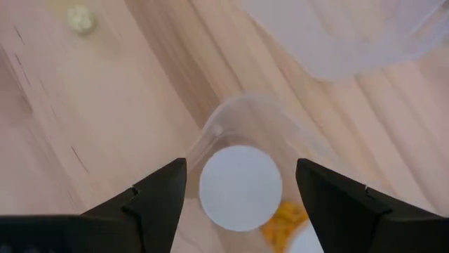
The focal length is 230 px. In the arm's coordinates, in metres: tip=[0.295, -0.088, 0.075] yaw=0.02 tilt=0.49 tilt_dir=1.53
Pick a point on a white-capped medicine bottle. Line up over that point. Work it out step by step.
White-capped medicine bottle: pixel (240, 187)
Spot straight below the gripper: (243, 165)
Offset right in the picture ≈ -0.002 m
Offset up in the picture ≈ -0.011 m
Picture right, in the arm's axes = (cos(yaw), sin(yaw)) = (cos(0.02), sin(0.02)) = (1.000, 0.020)
Picture up, in the arm's axes = (-sin(yaw), cos(yaw)) = (-0.020, 1.000)
Move = offset right × picture right + offset up × picture up = -0.002 × (1.000, 0.020) + (-0.011) × (-0.020, 1.000) = (-0.002, -0.011) m
Goal = tip + move = (0.295, -0.088) + (-0.002, -0.011) = (0.293, -0.099) m
Length of the move = √((-0.002)² + (-0.011)²) = 0.011 m
Lined up before the move (within 0.02 m)? 0.011 < 0.02, so yes
